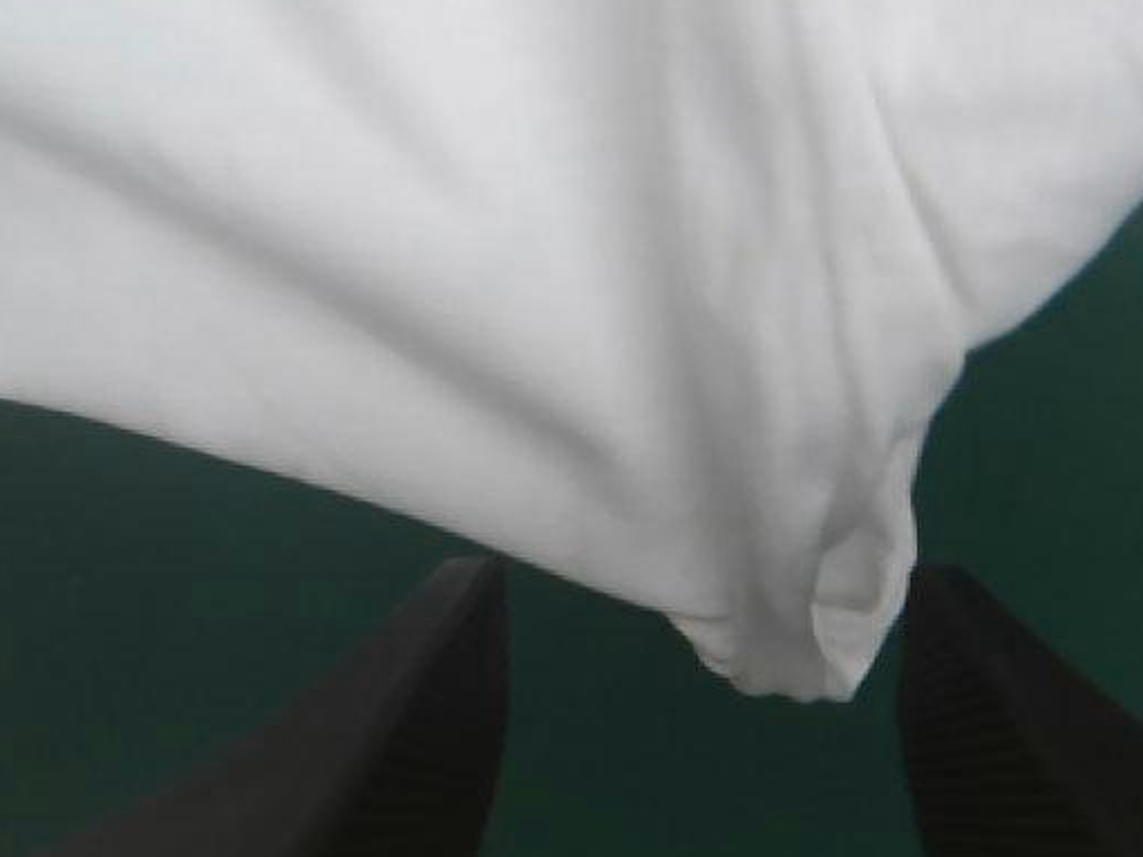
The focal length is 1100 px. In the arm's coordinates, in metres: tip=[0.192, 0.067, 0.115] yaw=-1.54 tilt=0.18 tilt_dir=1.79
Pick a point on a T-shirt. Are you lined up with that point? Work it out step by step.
T-shirt: pixel (575, 218)
Where the gripper would land: (740, 507)
Gap right in the image ≈ -0.024 m
Gap up in the image ≈ 0.037 m
Image right, in the arm's axes = (cos(yaw), sin(yaw)) = (cos(-1.54), sin(-1.54)) = (0.031, -1.000)
Image up, in the arm's axes = (-sin(yaw), cos(yaw)) = (1.000, 0.031)
Move = gap right · image right + gap up · image up = -0.024 · (0.031, -1.000) + 0.037 · (1.000, 0.031) = (0.036, 0.025) m
New position = tip + move = (0.192, 0.067) + (0.036, 0.025) = (0.228, 0.092) m
Distance to move = √(0.036² + 0.025²) = 0.044 m
Lined up (within 0.02 m)? 0.044 ≥ 0.02, so no
